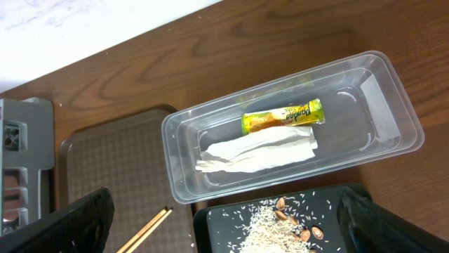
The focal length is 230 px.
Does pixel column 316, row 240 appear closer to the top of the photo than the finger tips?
no

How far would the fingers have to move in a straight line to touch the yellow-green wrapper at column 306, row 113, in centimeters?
30.5

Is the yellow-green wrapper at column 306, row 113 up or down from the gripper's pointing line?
down

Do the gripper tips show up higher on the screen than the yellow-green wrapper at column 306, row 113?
no

